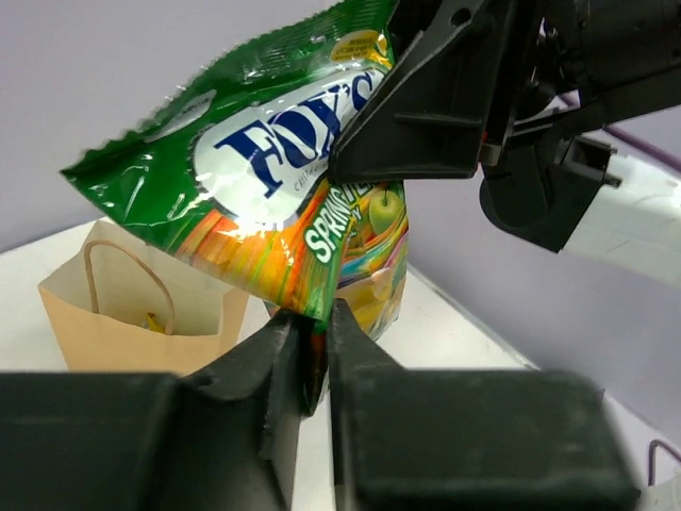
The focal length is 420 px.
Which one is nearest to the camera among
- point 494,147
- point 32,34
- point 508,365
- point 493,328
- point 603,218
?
point 494,147

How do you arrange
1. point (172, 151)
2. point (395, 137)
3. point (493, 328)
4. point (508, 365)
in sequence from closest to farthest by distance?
point (172, 151) → point (395, 137) → point (508, 365) → point (493, 328)

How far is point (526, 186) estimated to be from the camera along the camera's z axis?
25.1cm

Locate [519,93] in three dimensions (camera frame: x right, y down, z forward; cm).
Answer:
(8.5, -7.6, 18.9)

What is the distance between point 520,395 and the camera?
3.3 centimetres

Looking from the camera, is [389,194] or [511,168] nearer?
[389,194]

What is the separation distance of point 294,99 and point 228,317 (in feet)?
0.83

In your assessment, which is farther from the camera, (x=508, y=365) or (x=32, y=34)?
(x=508, y=365)

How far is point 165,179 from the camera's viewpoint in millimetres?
109

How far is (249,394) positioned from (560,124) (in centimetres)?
24.8

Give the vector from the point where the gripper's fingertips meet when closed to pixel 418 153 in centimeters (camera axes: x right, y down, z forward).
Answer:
(4.1, -6.0, 2.2)

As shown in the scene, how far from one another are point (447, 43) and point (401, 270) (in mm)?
94

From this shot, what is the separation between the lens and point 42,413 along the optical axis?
32 mm

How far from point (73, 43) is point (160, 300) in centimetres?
30.8

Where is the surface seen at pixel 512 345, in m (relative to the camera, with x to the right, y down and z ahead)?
(0.323, 0.154, 0.747)

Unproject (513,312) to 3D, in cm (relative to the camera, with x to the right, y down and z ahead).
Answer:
(31.4, 9.2, 72.2)

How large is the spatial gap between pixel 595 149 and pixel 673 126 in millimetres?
313

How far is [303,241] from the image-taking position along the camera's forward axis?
0.401ft

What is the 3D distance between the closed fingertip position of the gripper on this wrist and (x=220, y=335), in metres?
0.21

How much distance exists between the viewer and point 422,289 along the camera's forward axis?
2.402ft

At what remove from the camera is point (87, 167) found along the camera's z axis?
0.328 feet

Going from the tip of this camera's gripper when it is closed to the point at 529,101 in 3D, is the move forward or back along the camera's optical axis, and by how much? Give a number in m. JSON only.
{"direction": "forward", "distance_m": 0.083}

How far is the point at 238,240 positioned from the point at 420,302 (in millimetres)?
628

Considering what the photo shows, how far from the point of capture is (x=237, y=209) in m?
0.11

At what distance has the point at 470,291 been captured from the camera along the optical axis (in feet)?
2.48

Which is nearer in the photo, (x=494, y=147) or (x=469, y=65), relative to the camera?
(x=469, y=65)

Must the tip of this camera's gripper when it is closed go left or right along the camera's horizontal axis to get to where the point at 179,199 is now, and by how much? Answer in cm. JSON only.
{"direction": "left", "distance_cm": 3.4}
